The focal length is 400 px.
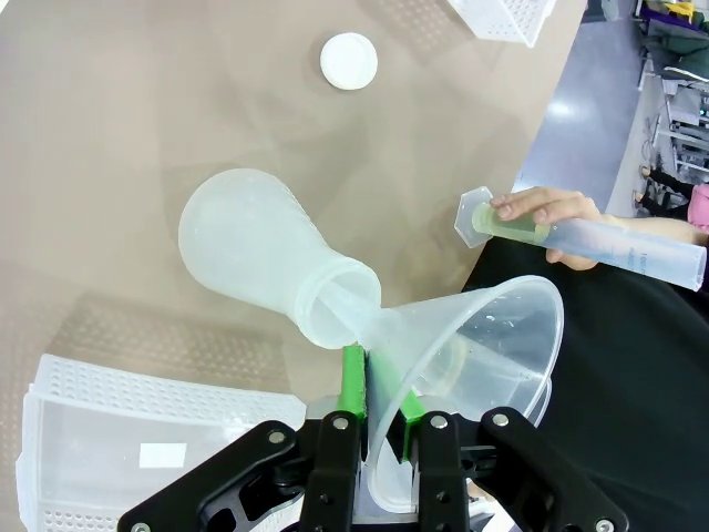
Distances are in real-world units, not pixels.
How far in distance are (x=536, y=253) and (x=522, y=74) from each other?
248mm

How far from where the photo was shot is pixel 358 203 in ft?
1.282

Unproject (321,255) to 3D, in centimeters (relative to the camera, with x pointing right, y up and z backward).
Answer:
(-1.7, 0.9, -20.6)

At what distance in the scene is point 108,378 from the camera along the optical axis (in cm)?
27.7

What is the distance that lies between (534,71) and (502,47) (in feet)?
0.283

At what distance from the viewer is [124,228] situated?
0.888 ft

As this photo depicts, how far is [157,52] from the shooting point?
0.786ft

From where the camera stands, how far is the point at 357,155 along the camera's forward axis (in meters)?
0.372

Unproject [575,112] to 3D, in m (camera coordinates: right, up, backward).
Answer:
(1.513, 1.098, -2.324)

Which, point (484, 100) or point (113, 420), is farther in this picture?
point (484, 100)

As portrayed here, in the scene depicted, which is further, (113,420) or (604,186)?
(604,186)

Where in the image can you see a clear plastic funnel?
(476, 334)

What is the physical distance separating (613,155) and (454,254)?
3.425 metres

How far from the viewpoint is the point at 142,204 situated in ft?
0.898

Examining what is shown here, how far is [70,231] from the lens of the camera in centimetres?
24.5

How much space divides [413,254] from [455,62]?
229 mm

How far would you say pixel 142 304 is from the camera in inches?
11.69

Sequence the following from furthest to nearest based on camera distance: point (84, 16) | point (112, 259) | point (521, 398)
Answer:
point (112, 259), point (84, 16), point (521, 398)
